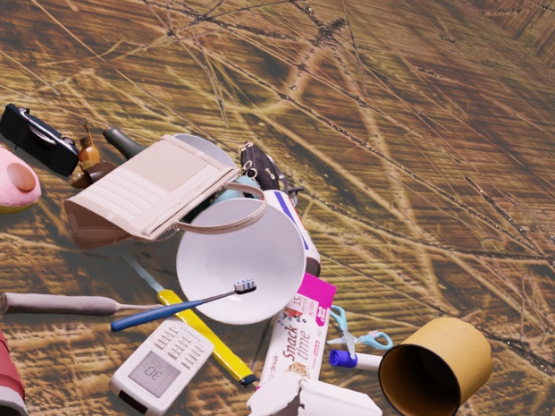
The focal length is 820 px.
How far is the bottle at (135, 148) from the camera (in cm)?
106.1
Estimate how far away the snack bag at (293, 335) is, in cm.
92.7
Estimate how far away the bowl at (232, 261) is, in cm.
94.0
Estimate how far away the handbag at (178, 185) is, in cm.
89.9
